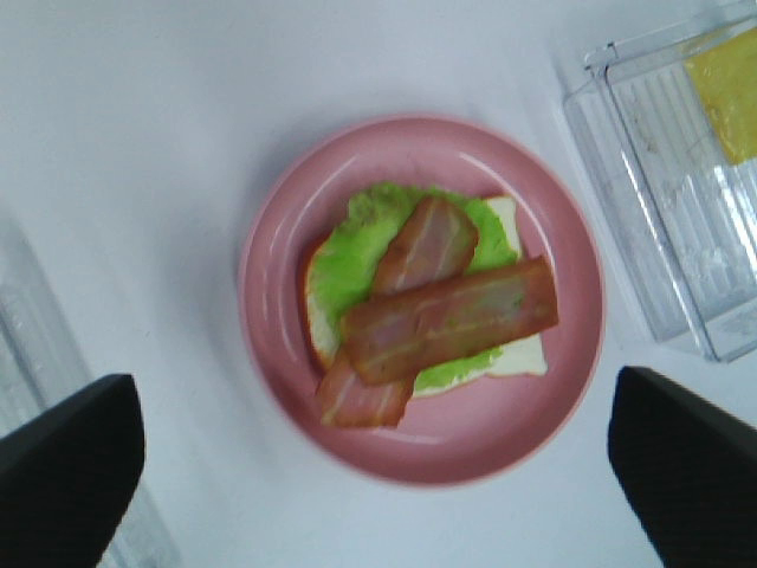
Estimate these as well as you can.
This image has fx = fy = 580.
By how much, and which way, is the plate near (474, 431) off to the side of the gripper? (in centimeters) Right by 6.1 cm
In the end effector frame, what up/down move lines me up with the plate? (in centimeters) Down by 14.4 cm
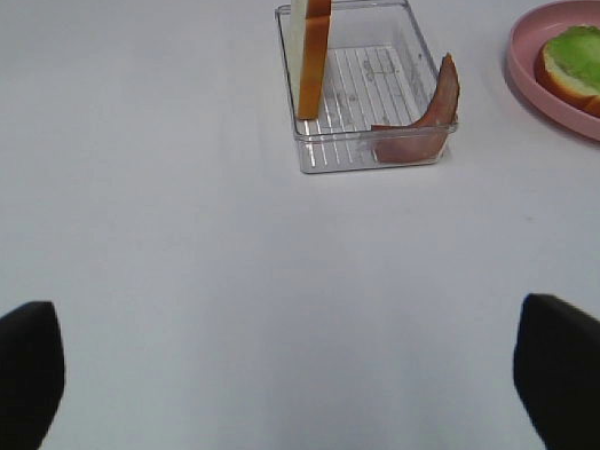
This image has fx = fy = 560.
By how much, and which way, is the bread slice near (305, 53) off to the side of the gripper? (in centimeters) Right by 1.9 cm
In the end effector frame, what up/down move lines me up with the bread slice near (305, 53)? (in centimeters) Up by 1.1 cm
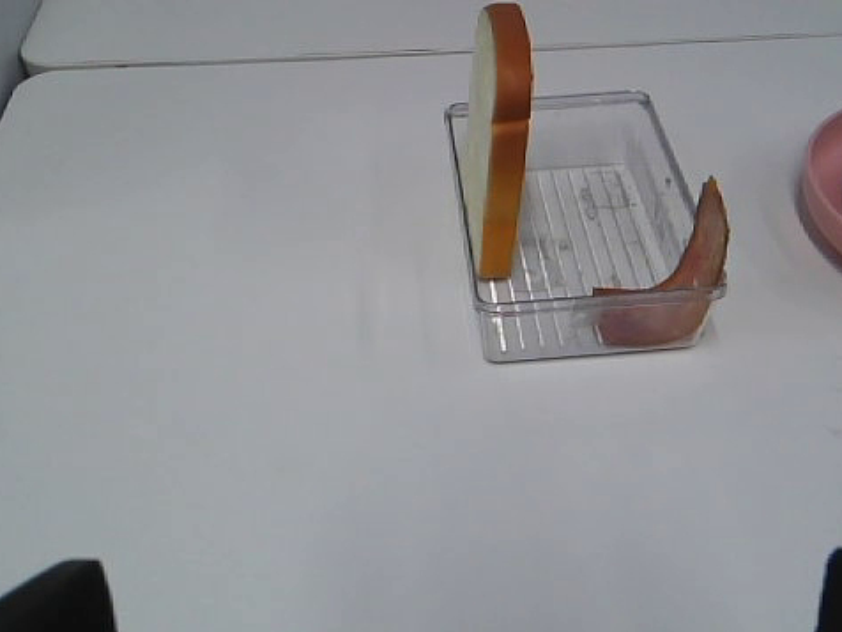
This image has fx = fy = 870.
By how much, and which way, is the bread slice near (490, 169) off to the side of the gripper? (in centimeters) Right by 1.9 cm
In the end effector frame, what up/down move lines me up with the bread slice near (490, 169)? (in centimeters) Up by 1.5 cm
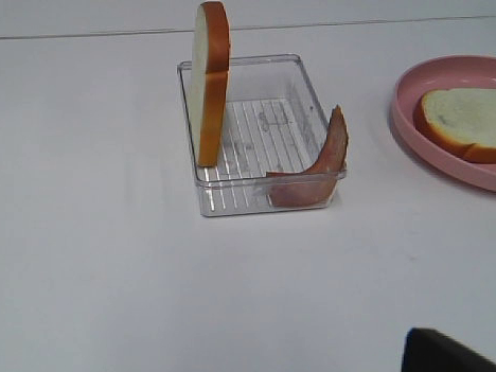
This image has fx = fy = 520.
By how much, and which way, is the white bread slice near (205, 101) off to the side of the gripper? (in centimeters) Right by 1.9 cm
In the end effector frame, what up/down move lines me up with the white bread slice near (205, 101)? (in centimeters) Up by 1.5 cm
